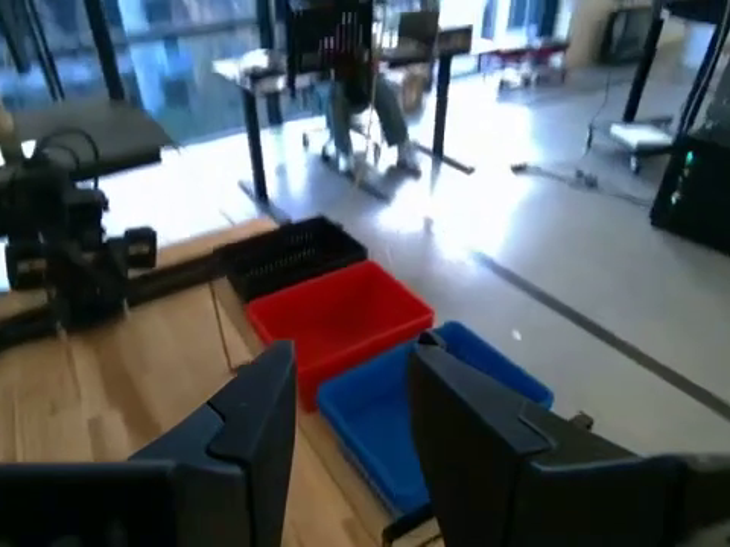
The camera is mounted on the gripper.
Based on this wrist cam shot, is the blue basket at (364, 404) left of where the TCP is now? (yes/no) no
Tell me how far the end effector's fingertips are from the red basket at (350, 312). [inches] 17.6 inches
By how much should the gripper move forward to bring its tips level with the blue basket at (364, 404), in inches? 11.2 inches
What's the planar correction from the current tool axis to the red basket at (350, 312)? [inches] 1.5 inches right and 7.0 inches down
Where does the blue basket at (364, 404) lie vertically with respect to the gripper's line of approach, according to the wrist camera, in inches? 8.4 inches down
